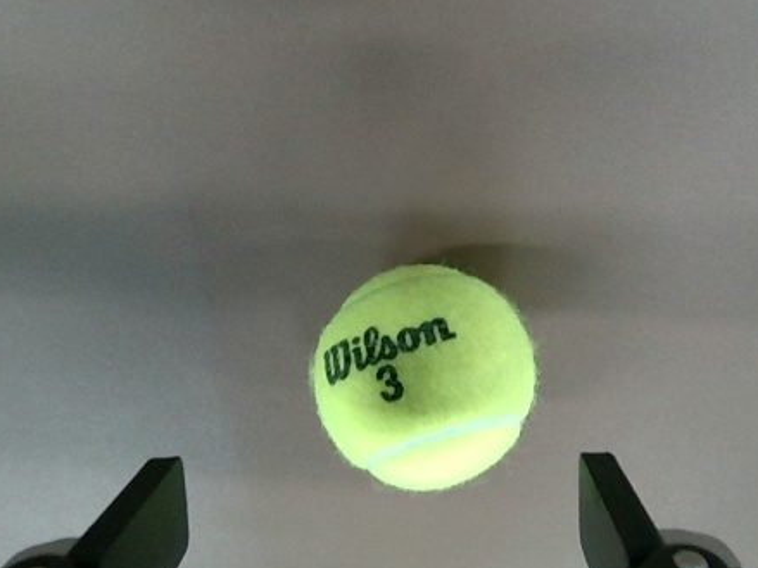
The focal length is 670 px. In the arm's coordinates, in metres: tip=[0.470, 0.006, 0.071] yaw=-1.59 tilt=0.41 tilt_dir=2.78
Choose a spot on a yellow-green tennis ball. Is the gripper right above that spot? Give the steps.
Yellow-green tennis ball: pixel (425, 375)
Spot straight below the gripper: (395, 412)
Gap right in the picture ≈ 0.008 m
Gap up in the picture ≈ 0.009 m
Picture right, in the arm's axes = (cos(yaw), sin(yaw)) = (cos(-1.59), sin(-1.59)) = (-0.019, -1.000)
Picture up, in the arm's axes = (-sin(yaw), cos(yaw)) = (1.000, -0.019)
Move = gap right × picture right + gap up × picture up = 0.008 × (-0.019, -1.000) + 0.009 × (1.000, -0.019) = (0.009, -0.008) m
Goal = tip + move = (0.470, 0.006) + (0.009, -0.008) = (0.479, -0.002) m
Length of the move = √(0.009² + (-0.008)²) = 0.012 m
Lined up (within 0.02 m)? 0.012 < 0.02, so yes
